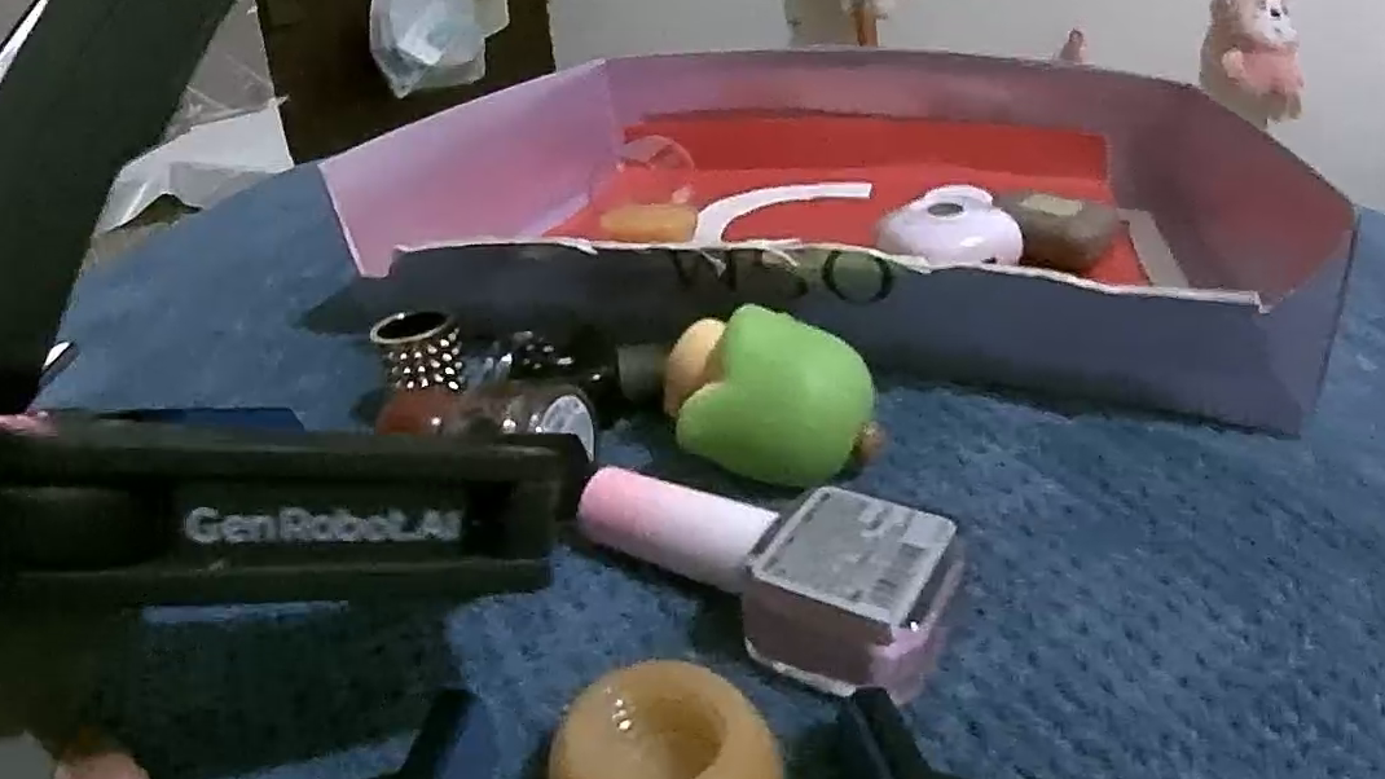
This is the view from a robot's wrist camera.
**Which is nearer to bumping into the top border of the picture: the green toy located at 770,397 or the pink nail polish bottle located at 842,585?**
the green toy

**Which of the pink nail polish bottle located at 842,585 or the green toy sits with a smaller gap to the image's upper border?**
the green toy

